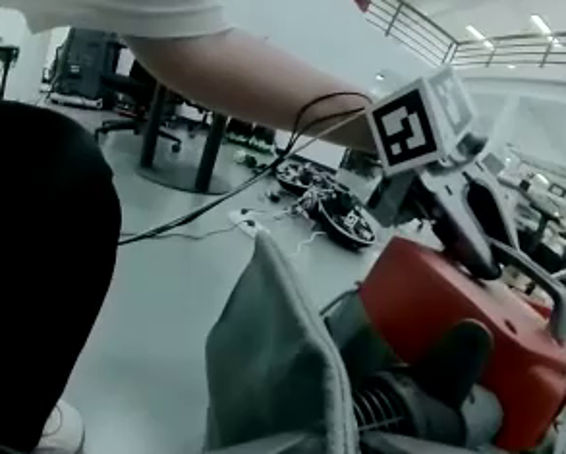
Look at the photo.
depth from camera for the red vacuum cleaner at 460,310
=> approx. 16.6 centimeters
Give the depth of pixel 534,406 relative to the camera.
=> approx. 12.4 centimeters
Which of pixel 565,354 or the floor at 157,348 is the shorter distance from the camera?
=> pixel 565,354
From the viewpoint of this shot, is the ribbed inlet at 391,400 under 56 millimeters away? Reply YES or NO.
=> NO
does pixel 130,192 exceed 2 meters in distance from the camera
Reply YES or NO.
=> NO
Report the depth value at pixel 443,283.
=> approx. 18.2 centimeters
